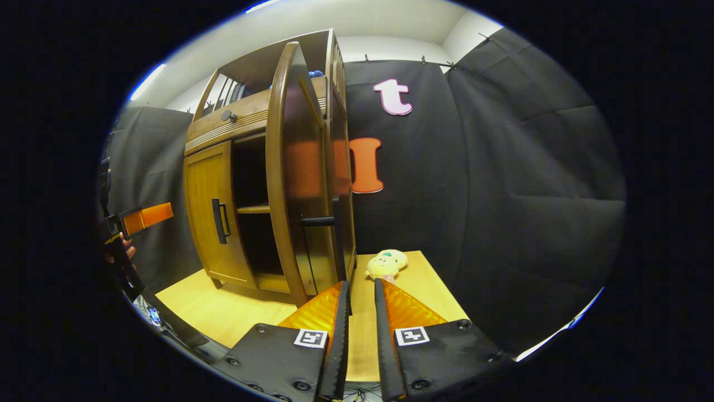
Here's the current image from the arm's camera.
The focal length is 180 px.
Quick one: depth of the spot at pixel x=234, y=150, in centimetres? 43 cm
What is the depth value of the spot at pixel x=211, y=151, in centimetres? 41 cm
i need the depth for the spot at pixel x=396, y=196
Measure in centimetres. 85 cm
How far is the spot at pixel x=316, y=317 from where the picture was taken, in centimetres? 8 cm
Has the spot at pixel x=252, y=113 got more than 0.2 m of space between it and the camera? yes
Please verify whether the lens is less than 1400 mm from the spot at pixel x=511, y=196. yes
